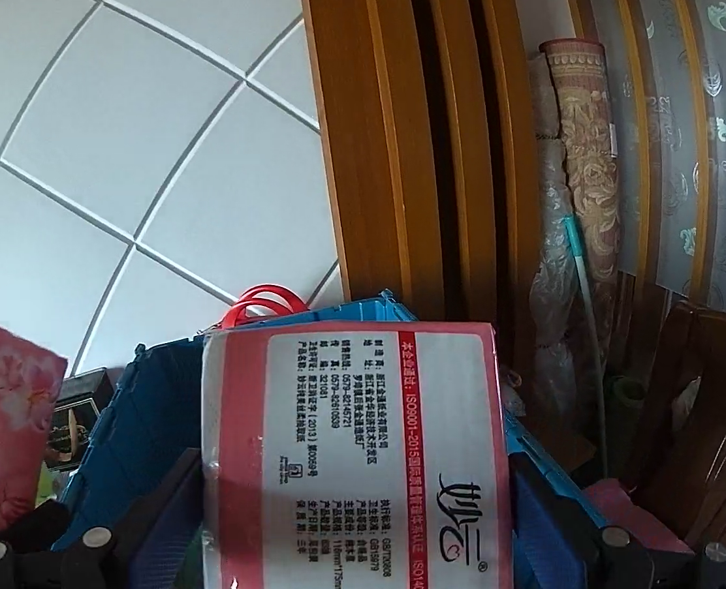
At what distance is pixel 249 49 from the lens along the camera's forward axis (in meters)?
0.733

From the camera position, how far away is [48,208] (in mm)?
666

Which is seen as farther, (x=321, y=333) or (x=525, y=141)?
(x=525, y=141)

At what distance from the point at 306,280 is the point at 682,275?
112.0 centimetres

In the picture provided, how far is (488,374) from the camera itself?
10.8cm

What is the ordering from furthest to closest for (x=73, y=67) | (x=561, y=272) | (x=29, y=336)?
(x=561, y=272)
(x=29, y=336)
(x=73, y=67)

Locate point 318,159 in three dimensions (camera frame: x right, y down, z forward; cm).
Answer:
(-9.5, -30.2, 85.5)

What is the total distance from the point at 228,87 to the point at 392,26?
35.9 cm

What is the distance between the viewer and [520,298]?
964mm

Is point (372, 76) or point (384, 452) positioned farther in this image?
point (372, 76)

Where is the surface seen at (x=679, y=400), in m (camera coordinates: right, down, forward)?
(0.778, 0.228, 0.731)

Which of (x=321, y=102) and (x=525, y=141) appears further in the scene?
(x=525, y=141)

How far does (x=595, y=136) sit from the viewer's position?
2.892 ft

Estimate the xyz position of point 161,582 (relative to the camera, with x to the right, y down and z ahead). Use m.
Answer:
(-0.046, 0.064, 0.065)

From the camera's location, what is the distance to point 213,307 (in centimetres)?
86.2

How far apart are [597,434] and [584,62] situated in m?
1.097

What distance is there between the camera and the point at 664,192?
37.83 inches

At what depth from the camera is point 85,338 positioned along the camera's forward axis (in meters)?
0.766

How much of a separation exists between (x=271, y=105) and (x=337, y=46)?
19.3 centimetres

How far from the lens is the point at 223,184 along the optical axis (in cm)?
80.0

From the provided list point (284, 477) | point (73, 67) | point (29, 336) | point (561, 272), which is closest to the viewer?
point (284, 477)

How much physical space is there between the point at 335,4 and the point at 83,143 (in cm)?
59.0

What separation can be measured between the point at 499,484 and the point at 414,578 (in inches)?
1.31
